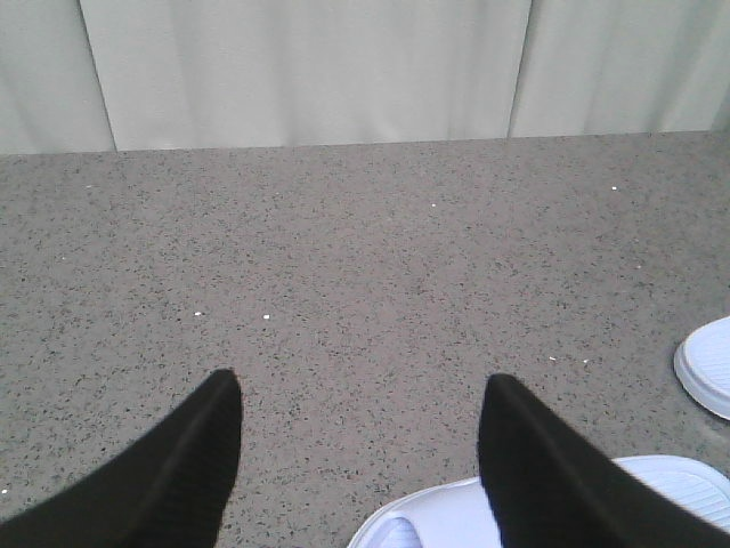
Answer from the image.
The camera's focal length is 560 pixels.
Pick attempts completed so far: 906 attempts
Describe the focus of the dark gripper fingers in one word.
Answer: Blurry
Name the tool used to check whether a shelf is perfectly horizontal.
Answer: A spirit level
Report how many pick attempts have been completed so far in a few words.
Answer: 906 attempts
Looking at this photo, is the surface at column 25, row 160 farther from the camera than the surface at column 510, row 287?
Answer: Yes.
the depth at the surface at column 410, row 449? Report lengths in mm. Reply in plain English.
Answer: 366 mm or so.
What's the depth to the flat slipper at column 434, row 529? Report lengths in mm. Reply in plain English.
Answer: 291 mm from the camera.
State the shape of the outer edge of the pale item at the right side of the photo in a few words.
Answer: Rounded, like a curved arc
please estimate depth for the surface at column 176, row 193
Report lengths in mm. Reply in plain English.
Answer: Depth: 556 mm.
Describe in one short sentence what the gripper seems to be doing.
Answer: The gripper seems to be approaching pale slipper-like items to handle them.
